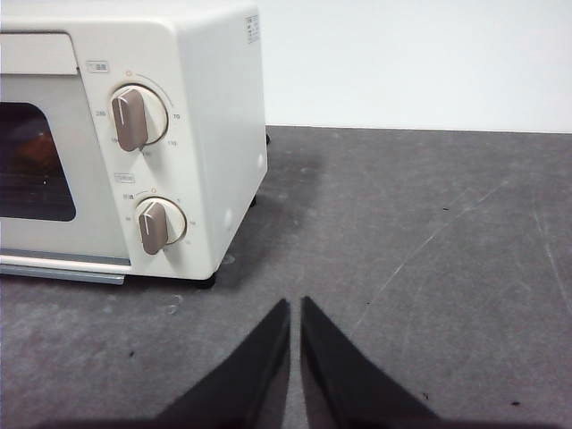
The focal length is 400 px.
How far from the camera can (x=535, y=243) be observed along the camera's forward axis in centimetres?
38.8

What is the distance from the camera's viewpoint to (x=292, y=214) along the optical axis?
1.462 ft

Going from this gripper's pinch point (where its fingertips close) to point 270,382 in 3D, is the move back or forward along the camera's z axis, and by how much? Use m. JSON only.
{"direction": "back", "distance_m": 0.042}

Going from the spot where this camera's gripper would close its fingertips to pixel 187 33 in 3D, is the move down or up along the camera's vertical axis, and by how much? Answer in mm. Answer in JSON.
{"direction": "up", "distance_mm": 131}

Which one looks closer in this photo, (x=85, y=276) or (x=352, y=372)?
(x=352, y=372)

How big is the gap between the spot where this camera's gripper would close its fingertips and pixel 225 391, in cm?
5.2

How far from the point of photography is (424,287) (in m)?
0.335

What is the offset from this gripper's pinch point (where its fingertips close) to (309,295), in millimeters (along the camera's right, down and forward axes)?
(13, 37, 205)

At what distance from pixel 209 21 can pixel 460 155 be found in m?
0.440

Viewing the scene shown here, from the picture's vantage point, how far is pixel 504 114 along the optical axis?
0.660 meters

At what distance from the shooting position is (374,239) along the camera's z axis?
1.311ft

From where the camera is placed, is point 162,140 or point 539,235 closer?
point 162,140

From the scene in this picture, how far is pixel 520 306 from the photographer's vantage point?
0.314 metres

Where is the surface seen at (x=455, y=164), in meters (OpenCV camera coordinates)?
(0.224, -0.067, 0.557)

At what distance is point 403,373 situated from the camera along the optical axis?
0.859 feet

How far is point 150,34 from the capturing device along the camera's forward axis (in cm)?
22.0

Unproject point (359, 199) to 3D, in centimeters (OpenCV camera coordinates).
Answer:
(7.8, -1.6, 47.4)

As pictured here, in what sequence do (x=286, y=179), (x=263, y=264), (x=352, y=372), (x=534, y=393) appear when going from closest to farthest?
(x=352, y=372)
(x=534, y=393)
(x=263, y=264)
(x=286, y=179)

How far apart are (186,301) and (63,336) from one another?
88 millimetres

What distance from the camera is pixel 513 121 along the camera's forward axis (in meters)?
0.662

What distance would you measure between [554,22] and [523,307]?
19.31 inches

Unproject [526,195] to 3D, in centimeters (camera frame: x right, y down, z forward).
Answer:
(27.4, -2.1, 47.5)

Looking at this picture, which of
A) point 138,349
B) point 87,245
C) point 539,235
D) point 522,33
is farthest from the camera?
point 522,33

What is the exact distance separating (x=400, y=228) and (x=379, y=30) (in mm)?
367

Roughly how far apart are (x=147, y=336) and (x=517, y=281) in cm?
29.8

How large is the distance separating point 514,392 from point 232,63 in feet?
0.976

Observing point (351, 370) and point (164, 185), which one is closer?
point (351, 370)
